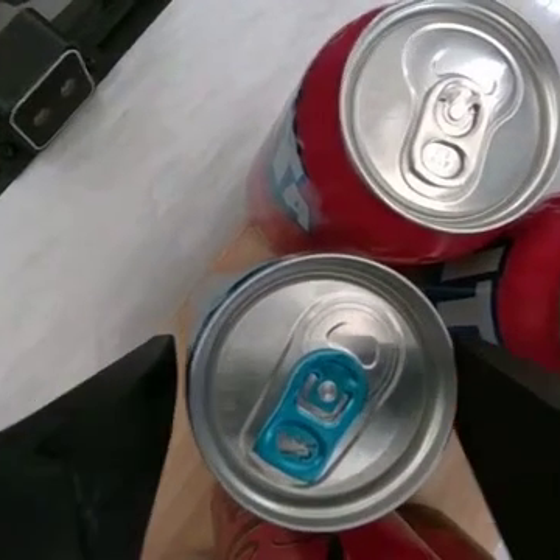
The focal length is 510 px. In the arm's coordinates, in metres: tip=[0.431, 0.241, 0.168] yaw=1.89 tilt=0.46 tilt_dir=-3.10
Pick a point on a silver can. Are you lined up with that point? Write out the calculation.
Silver can: at (324, 381)
Where the gripper would land: (304, 365)
Offset right in the picture ≈ 0.001 m
Offset up in the picture ≈ -0.003 m
Picture right, in the arm's axes = (cos(yaw), sin(yaw)) = (cos(1.89), sin(1.89)) = (-0.314, 0.949)
Picture up, in the arm's axes = (-sin(yaw), cos(yaw)) = (-0.949, -0.314)
Move = offset right × picture right + offset up × picture up = 0.001 × (-0.314, 0.949) + (-0.003) × (-0.949, -0.314) = (0.003, 0.002) m
Target = tip + move = (0.431, 0.241) + (0.003, 0.002) = (0.434, 0.243) m
Distance to move = √(0.003² + 0.002²) = 0.004 m
Lined up (within 0.02 m)? 0.004 < 0.02, so yes
